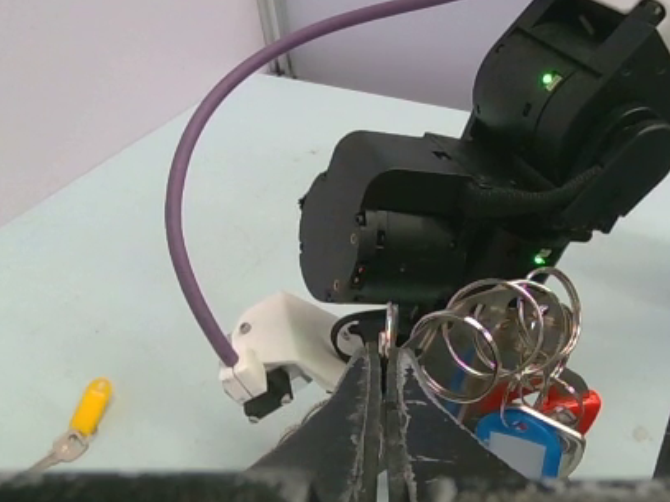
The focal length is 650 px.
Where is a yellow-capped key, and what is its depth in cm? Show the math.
Pixel: (91, 409)
Edge pixels: (79, 433), (106, 378)
Apparent size = √((106 - 79)² + (433 - 378)²) = 61 px
Real size ≈ 4.6 cm
Distance from the camera = focal length · real size / apparent size = 650 · 4.6 / 61 = 49.0 cm
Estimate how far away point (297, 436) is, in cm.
9.4
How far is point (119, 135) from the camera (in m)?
0.821
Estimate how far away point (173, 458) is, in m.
0.470
